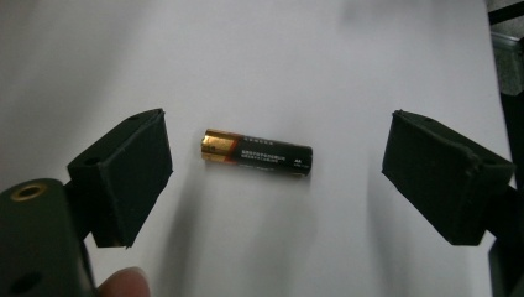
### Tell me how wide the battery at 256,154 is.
1.3 centimeters

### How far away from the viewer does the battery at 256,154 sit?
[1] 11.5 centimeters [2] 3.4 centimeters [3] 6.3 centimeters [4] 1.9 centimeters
[1]

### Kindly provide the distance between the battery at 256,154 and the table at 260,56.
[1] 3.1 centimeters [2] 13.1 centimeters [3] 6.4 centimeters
[3]

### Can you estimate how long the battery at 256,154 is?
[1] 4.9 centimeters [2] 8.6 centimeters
[1]

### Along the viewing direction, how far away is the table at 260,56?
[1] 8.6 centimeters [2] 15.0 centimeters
[2]

